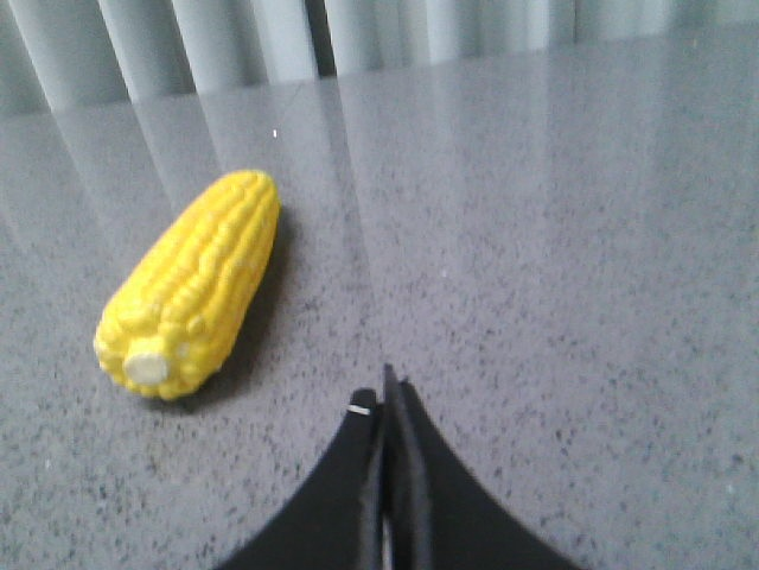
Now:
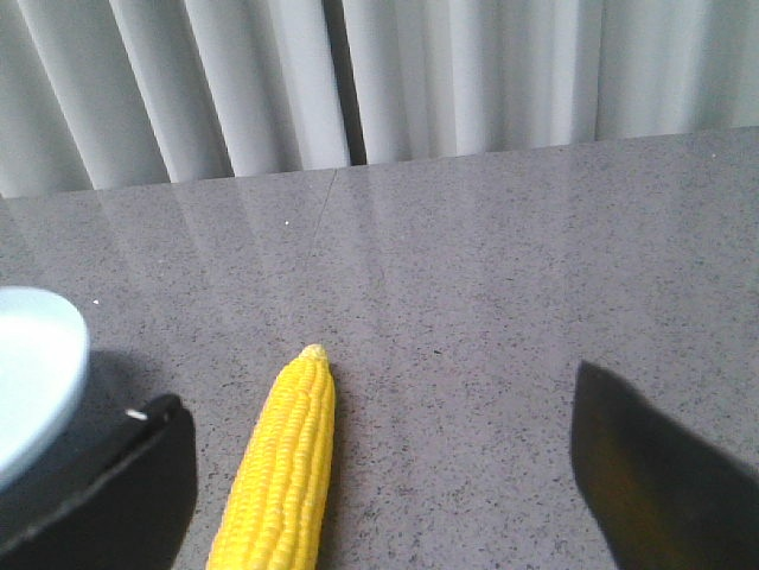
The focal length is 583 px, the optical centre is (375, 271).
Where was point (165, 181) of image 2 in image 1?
[125, 99]
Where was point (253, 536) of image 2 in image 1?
[158, 273]
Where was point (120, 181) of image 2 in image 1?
[78, 103]
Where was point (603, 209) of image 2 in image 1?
[581, 85]
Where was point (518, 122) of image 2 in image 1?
[494, 31]
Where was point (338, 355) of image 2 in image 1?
[290, 199]
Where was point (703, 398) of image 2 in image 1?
[691, 198]
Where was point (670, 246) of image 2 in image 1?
[652, 103]
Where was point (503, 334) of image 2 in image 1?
[471, 172]
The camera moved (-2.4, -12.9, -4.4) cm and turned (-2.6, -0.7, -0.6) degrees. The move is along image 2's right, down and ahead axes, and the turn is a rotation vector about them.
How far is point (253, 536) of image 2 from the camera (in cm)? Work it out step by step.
In image 1: (158, 273)
Lens distortion: small
Without the rotation = (158, 273) rotated by (2.6, 0.7, 0.6) degrees = (166, 244)
Shift in y = 244 - 536 = -292 px
Pixels from centre = 244 - 271 = -27 px
Depth = (focal length * move down - pixels from centre * move ahead) / shift = (583 * (-12.9) - (-27) * (-4.4)) / (-292) = (-7520.7 - 118.8) / (-292) = -7639.5 / (-292) = 26.2 cm
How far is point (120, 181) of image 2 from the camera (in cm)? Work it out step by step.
In image 1: (78, 103)
Lens distortion: small
Without the rotation = (78, 103) rotated by (2.6, 0.7, 0.6) degrees = (85, 72)
Shift in y = 72 - 181 = -109 px
Pixels from centre = 72 - 271 = -199 px
Depth = (focal length * move down - pixels from centre * move ahead) / shift = (583 * (-12.9) - (-199) * (-4.4)) / (-109) = (-7520.7 - 875.6) / (-109) = -8396.3 / (-109) = 77.0 cm
